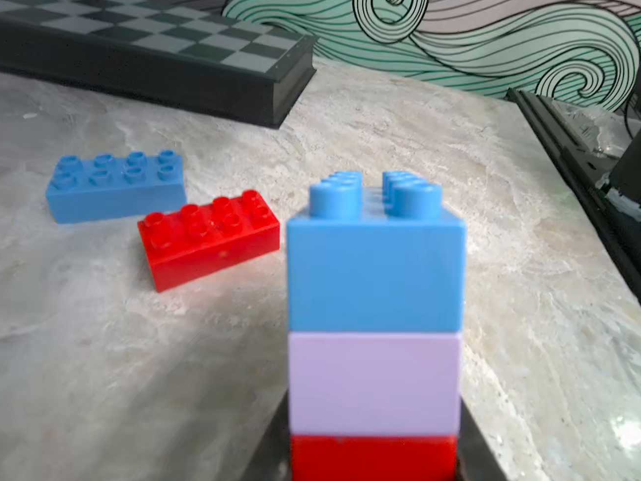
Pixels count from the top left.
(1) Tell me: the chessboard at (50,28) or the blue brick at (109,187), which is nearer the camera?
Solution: It looks like the blue brick is nearer.
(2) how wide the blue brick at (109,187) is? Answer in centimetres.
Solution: Around 3.5 centimetres, I'd say.
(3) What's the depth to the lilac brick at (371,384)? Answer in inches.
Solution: Somewhere near 2.4 inches.
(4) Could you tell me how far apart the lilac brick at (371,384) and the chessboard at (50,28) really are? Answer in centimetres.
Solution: Roughly 39.3 centimetres.
